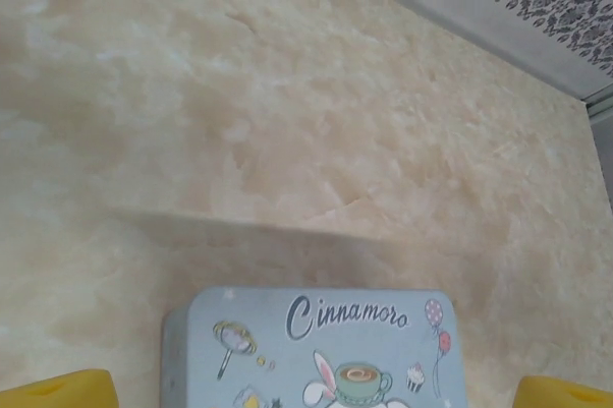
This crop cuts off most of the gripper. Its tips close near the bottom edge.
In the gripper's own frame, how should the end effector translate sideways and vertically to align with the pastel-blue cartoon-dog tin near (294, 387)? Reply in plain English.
Shift 1.0 cm to the left and 7.5 cm down.

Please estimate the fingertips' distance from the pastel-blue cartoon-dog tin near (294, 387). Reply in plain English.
It's 10.8 cm.

